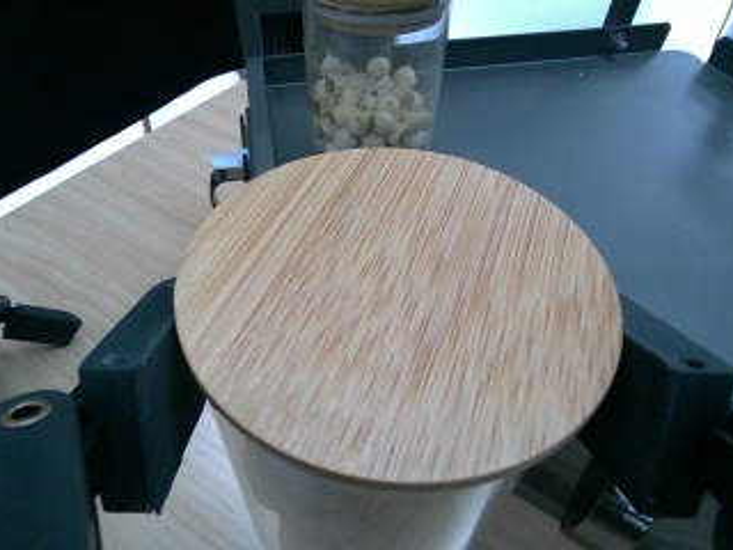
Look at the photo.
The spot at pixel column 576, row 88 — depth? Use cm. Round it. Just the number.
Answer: 30
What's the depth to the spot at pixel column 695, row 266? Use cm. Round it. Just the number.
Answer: 20
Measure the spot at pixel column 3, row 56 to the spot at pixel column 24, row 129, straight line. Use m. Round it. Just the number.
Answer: 0.15
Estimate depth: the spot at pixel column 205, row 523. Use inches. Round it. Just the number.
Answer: 9
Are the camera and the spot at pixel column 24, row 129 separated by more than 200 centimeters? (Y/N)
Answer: N
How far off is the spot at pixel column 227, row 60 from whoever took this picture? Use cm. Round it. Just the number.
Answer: 145
